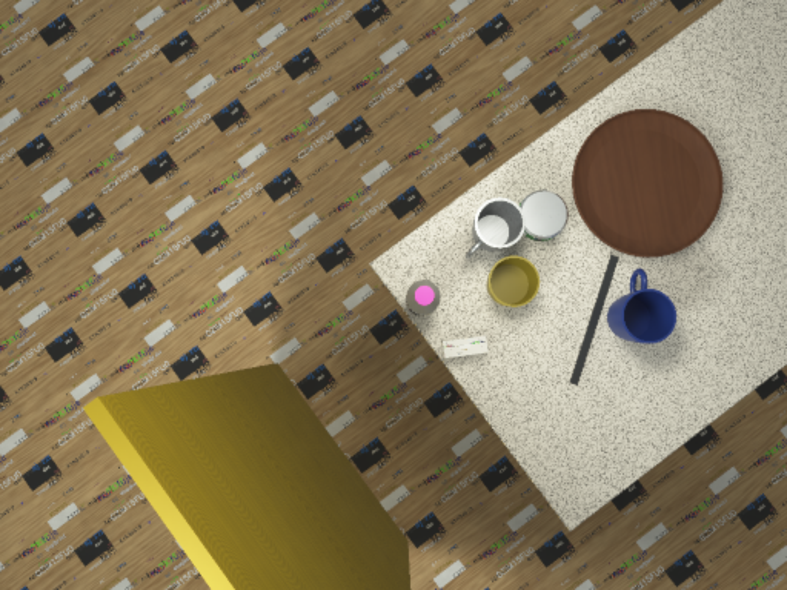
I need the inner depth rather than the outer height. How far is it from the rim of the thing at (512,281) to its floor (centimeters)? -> 6 centimetres
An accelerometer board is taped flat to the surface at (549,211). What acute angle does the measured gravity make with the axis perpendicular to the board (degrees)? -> 0°
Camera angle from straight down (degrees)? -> 4°
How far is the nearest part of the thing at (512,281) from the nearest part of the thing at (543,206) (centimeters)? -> 5 centimetres
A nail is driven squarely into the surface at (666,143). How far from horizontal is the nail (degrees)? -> 89°
